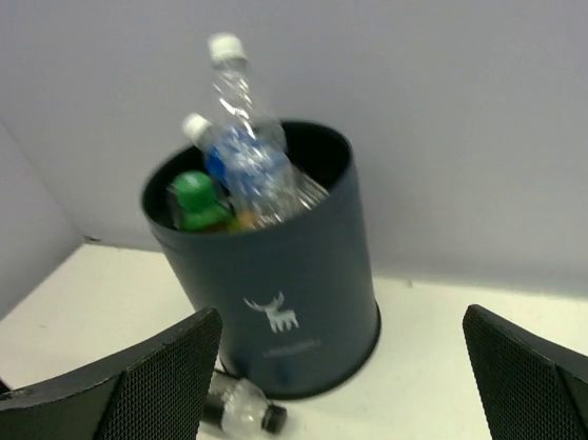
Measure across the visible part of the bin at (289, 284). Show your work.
Real size ≈ 19.5 cm
Opposite edges: (185, 289), (365, 240)
Size in pixels = sqrt((365 - 185)^2 + (289 - 240)^2) = 187 px
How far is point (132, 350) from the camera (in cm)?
10.5
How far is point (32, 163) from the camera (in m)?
0.751
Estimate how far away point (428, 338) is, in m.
0.549
